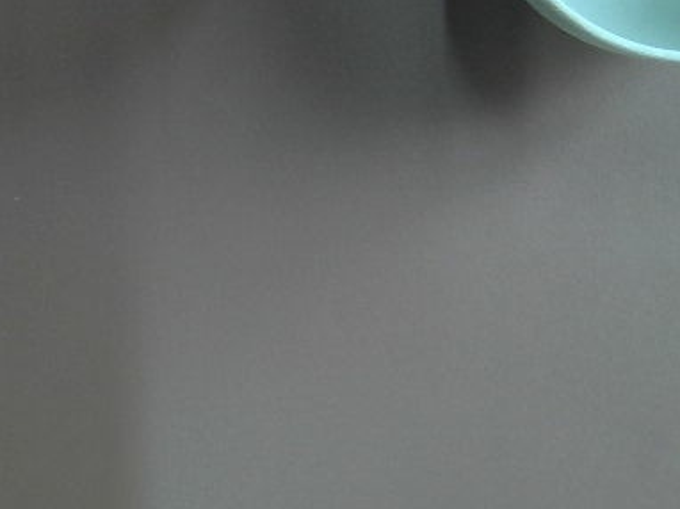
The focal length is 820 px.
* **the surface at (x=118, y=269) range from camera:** 29.5 centimeters
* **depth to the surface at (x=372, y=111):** 30.0 centimeters
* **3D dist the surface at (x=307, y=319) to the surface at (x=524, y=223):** 8.7 centimeters
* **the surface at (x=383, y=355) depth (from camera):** 30.7 centimeters
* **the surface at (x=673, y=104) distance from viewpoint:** 31.1 centimeters
